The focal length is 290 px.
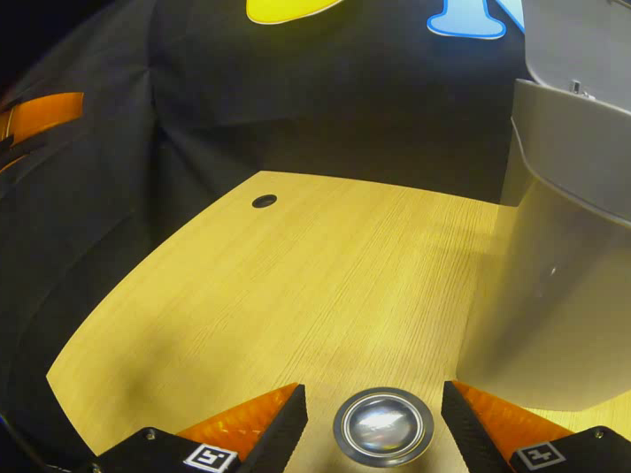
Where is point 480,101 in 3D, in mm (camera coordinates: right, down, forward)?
(217, -235, 329)

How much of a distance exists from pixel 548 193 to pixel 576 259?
35mm

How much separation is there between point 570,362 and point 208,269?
45.1cm

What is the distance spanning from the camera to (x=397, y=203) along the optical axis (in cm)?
47.8

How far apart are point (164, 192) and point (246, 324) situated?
0.736 m

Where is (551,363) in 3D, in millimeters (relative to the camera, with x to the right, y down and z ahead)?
(154, 88, 126)

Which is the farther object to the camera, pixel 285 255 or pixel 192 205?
pixel 192 205

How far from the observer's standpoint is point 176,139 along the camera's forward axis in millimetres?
756

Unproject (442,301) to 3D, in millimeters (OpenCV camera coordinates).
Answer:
(143, 79, 297)

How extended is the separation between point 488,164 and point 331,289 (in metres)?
0.328

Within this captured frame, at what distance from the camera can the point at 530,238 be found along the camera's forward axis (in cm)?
11.0

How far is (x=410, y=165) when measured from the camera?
1.576ft

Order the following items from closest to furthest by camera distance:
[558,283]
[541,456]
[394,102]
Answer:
1. [541,456]
2. [558,283]
3. [394,102]

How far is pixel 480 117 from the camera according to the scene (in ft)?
1.139

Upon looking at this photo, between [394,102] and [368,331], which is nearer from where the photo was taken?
[368,331]

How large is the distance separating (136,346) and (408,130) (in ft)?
1.788

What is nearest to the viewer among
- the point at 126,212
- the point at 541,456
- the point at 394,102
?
the point at 541,456

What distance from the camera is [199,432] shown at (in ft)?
0.275

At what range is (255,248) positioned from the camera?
0.445 meters

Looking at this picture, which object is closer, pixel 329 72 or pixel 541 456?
pixel 541 456

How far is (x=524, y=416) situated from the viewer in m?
0.075

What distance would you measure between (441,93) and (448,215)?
0.221m

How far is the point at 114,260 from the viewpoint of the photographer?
77.0 cm
